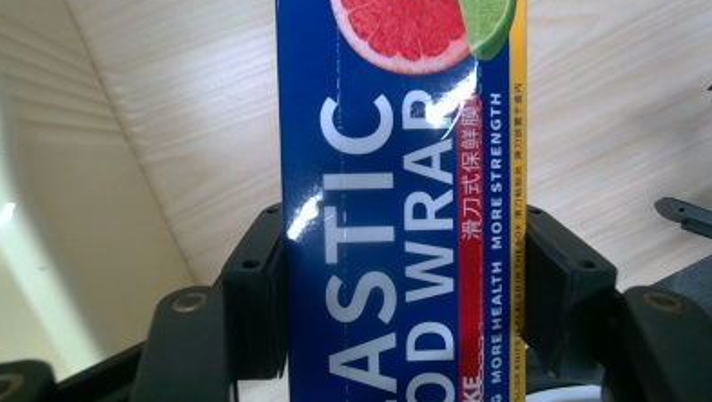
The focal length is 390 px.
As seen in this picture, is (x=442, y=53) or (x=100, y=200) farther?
(x=100, y=200)

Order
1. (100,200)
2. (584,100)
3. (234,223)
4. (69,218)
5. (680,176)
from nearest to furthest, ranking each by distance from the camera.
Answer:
(69,218), (100,200), (234,223), (584,100), (680,176)

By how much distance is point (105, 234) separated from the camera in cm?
17.3

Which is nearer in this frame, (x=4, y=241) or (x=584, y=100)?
(x=4, y=241)

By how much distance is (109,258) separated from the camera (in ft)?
0.550

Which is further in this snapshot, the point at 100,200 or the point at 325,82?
the point at 100,200

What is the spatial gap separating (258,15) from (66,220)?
178 mm

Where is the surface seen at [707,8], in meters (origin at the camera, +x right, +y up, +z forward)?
(0.289, 0.159, 0.320)

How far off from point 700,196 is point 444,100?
399mm

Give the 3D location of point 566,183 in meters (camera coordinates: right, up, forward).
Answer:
(0.175, 0.014, 0.323)

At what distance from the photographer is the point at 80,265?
14.1 centimetres

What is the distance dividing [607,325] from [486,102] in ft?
0.156

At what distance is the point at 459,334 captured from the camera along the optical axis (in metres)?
0.083

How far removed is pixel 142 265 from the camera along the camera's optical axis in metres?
0.199

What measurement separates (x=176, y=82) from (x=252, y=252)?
0.223 m

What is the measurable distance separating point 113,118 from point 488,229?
0.250 metres

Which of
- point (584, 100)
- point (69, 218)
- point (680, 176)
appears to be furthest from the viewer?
point (680, 176)

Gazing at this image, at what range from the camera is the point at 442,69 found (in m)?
0.080

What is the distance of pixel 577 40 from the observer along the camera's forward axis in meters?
0.304

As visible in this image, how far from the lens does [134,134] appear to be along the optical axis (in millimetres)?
259

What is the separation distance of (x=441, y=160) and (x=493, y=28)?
0.095 ft

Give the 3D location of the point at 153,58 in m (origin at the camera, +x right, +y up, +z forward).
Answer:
(-0.130, 0.091, 0.253)

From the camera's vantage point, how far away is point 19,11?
0.576 ft
